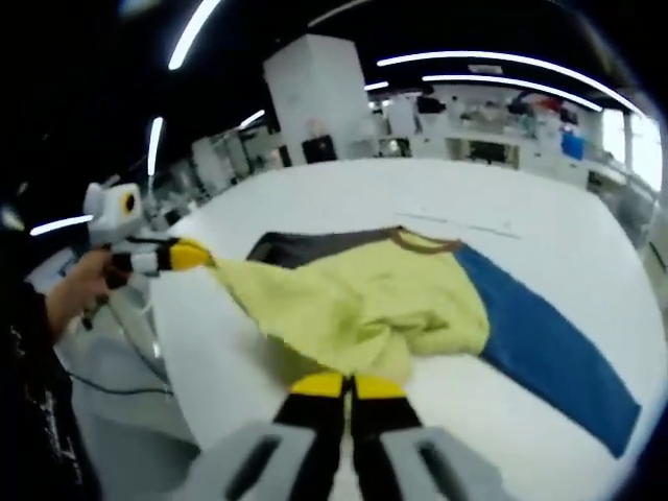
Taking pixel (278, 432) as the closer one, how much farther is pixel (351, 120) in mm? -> ~2444 millimeters.
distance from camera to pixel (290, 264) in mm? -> ~416 millimeters.
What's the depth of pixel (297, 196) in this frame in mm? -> ~794 millimeters.
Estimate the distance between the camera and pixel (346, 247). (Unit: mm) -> ~418 millimeters.
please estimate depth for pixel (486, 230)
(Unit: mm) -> ~370 millimeters.
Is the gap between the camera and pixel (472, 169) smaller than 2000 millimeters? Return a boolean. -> True
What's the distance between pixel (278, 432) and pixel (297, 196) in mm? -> ~829 millimeters.
